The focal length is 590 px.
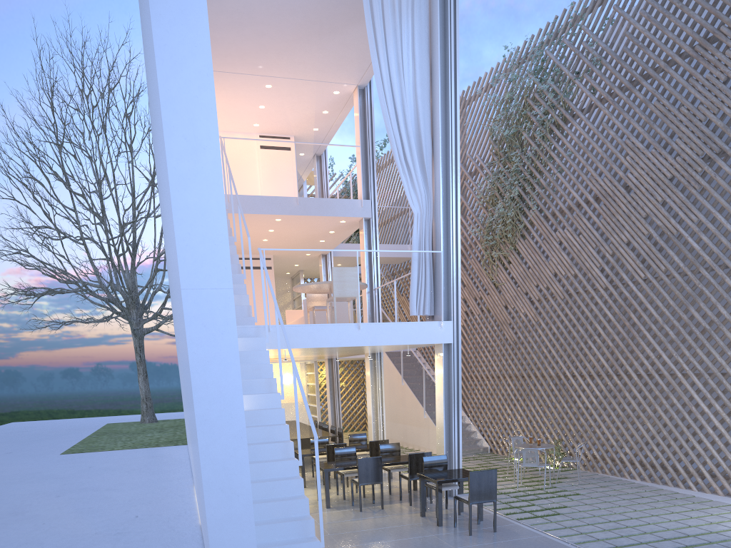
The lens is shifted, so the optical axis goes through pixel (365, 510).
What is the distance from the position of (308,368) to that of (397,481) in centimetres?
471

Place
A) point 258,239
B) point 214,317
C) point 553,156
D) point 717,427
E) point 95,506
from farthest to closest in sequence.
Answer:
point 258,239 > point 553,156 > point 95,506 > point 717,427 > point 214,317

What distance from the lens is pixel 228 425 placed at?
234 cm

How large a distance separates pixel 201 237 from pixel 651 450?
4287 mm

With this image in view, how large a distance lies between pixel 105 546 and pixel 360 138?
183 inches

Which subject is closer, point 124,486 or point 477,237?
point 124,486

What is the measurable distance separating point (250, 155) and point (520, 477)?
15.8 feet

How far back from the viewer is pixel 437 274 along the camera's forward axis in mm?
4466

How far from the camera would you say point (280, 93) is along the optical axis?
5772mm

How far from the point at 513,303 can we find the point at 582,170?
1388 millimetres

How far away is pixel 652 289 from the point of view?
16.1ft

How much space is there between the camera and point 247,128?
6555 millimetres

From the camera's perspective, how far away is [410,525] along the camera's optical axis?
4042mm

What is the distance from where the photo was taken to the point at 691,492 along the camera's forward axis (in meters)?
4.67

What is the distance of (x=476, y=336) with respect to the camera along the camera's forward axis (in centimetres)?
711

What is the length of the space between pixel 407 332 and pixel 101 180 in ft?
36.5

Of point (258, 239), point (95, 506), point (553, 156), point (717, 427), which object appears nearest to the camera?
point (717, 427)

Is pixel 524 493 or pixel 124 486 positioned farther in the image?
pixel 124 486

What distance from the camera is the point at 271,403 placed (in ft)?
12.1

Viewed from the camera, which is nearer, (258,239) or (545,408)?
(545,408)

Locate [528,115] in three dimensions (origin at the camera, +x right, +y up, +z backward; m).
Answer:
(1.62, 3.92, -5.83)

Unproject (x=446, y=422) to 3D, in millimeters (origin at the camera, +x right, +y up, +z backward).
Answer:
(654, 711, -4743)

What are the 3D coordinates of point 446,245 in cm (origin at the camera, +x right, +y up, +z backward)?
(61, 200, -444)
